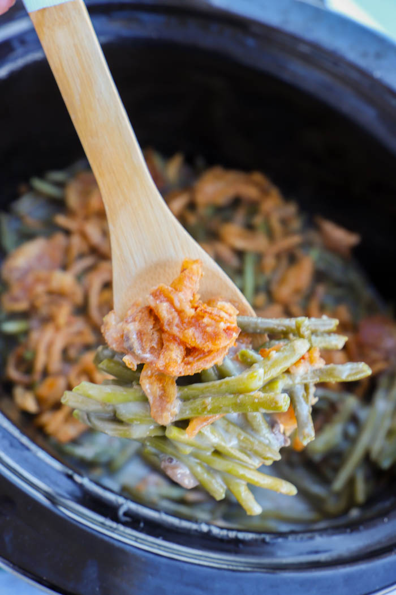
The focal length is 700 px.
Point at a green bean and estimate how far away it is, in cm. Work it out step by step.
Position in the image: (233, 404)
Edges: (179, 409), (289, 399)
Apparent size = √((289 − 179)² + (409 − 399)²) = 110 px
Real size ≈ 4.3 cm
Distance = focal length × real size ÷ apparent size = 700 × 4.3 ÷ 110 = 27.4 cm
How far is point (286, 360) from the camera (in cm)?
28.3
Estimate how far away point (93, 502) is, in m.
0.288
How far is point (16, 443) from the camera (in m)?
0.292
